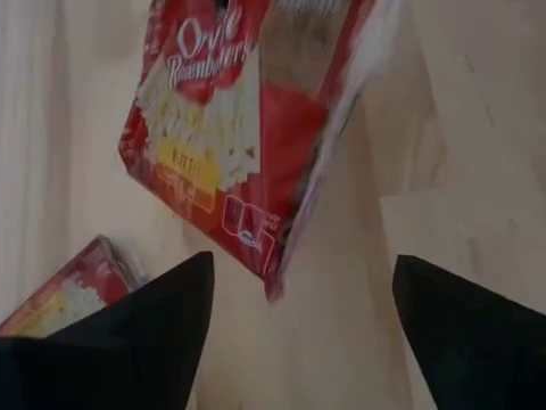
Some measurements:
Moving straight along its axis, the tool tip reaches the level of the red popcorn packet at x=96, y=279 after 14 cm.
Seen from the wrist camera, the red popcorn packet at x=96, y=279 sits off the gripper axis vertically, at 8 cm down.
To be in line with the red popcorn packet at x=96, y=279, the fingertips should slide 14 cm left.
